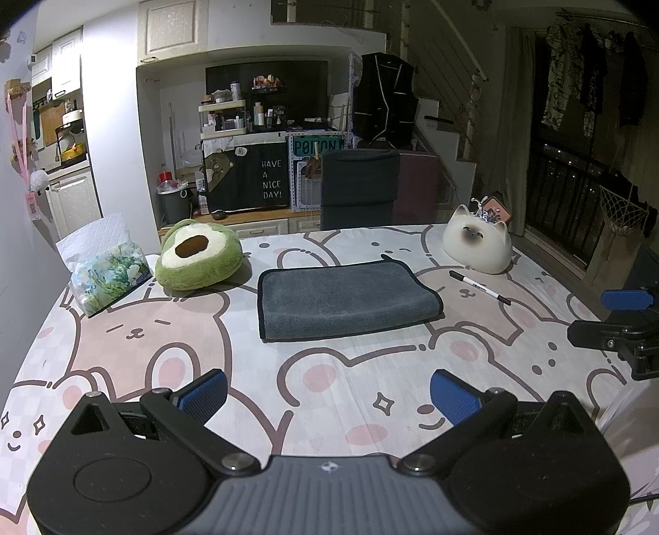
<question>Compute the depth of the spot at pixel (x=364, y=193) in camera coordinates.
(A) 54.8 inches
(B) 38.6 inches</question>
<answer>A</answer>
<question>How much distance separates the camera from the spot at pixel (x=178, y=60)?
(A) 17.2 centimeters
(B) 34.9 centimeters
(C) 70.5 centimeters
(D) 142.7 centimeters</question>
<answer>D</answer>
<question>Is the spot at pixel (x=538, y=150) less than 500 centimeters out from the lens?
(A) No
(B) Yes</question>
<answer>B</answer>
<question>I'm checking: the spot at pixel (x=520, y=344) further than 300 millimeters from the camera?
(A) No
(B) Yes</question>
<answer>B</answer>
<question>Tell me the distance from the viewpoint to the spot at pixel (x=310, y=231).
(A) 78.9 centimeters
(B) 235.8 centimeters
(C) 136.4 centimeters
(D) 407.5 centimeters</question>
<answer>B</answer>
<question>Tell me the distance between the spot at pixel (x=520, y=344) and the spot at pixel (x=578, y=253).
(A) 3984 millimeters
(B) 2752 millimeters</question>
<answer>B</answer>
